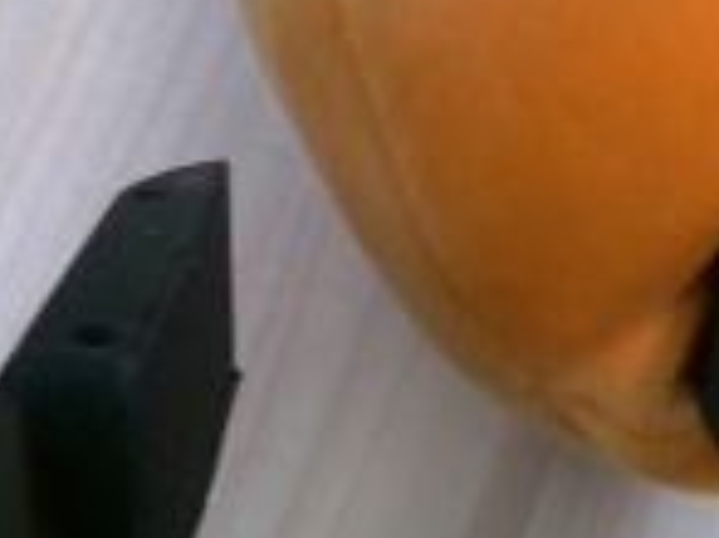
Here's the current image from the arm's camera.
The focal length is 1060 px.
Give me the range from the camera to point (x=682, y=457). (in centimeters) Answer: 9.7
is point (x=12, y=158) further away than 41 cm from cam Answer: Nope
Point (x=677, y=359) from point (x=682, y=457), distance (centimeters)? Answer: 1.0
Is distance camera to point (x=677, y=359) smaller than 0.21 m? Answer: Yep
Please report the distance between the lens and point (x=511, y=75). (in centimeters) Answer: 7.8
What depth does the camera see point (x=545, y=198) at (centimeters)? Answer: 8.1
